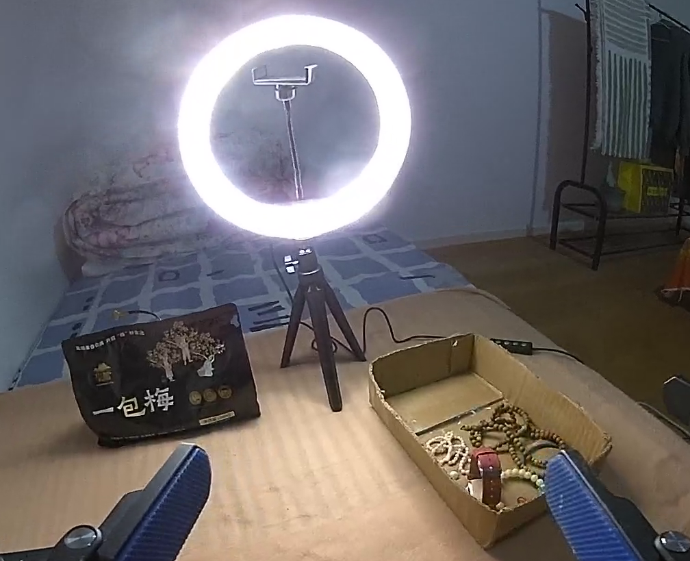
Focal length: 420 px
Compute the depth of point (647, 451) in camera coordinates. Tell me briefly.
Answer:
The range from the camera to point (647, 451) is 0.382 m.
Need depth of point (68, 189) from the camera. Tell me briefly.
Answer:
From the viewpoint of this photo, point (68, 189) is 1.154 m away.
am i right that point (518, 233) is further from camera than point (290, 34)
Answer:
Yes.
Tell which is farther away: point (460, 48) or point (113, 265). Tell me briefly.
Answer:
Of point (460, 48) and point (113, 265), the camera is farther from point (460, 48).
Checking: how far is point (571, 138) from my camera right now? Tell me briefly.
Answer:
Along the camera's viewing axis, point (571, 138) is 2.098 m out.
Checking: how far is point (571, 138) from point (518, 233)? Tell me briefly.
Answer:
The direct distance between point (571, 138) and point (518, 233) works out to 0.672 m.
